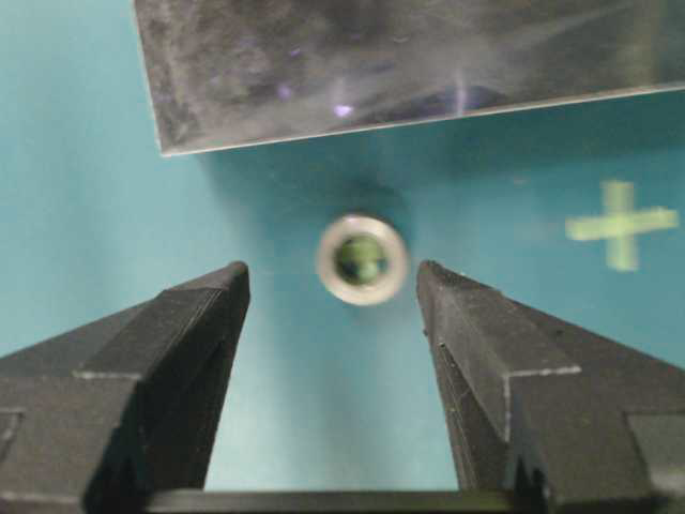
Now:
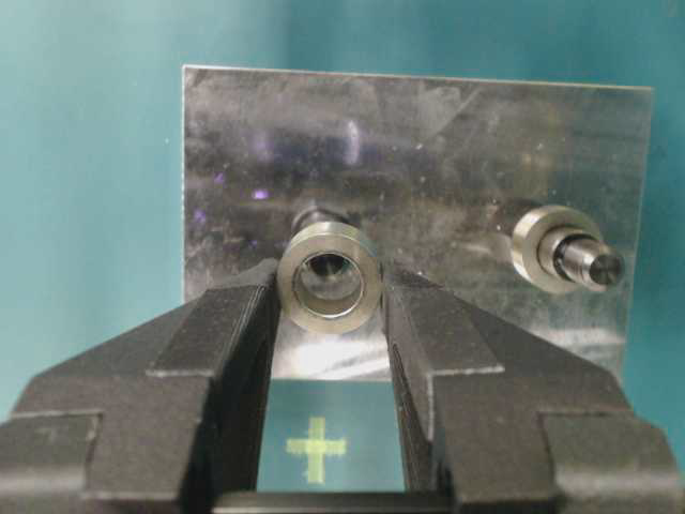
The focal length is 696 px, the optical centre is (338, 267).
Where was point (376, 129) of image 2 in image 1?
out of view
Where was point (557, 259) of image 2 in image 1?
out of view
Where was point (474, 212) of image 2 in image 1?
out of view
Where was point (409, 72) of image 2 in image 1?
out of view
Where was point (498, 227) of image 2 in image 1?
out of view
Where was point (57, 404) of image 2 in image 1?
on the gripper
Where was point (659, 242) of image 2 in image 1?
out of view
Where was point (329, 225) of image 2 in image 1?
moved
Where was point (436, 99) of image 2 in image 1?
out of view
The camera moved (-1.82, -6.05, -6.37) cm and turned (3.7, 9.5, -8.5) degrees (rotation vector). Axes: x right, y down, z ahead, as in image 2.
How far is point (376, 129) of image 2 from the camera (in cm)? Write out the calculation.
In image 1: out of view, so can't triangulate
Depth by eye ≈ 22.0 cm
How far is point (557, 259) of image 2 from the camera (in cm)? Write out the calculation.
In image 1: out of view, so can't triangulate
Depth by eye ≈ 19.2 cm
